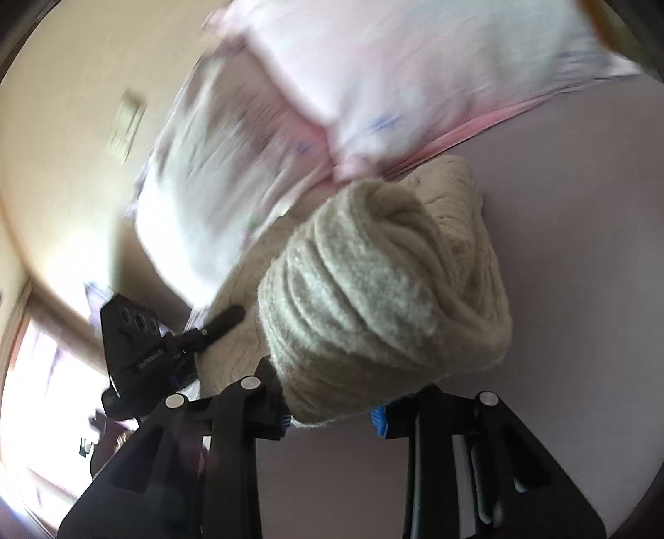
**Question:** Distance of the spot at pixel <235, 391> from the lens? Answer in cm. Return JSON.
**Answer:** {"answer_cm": 7.6}

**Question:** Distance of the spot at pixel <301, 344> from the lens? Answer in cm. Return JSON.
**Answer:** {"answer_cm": 6.7}

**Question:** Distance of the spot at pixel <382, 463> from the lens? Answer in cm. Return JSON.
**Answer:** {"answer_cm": 11.9}

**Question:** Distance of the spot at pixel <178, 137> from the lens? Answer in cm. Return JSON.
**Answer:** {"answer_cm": 31.8}

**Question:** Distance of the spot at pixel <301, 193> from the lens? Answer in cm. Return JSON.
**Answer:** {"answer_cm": 33.1}

